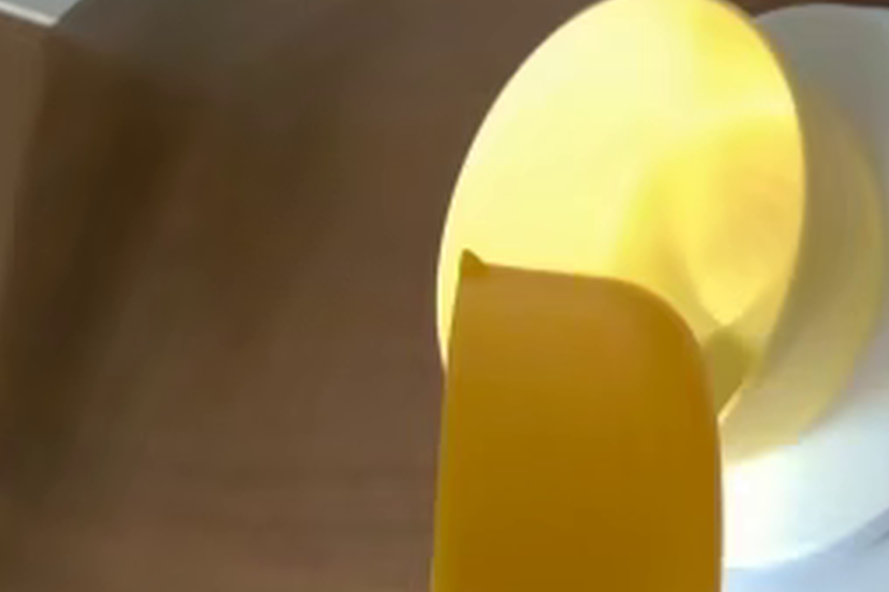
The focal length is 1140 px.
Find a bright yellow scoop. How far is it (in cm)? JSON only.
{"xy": [575, 534], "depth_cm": 11.4}
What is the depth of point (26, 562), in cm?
77.5
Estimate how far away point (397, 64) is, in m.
0.520
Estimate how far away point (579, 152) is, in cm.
31.2
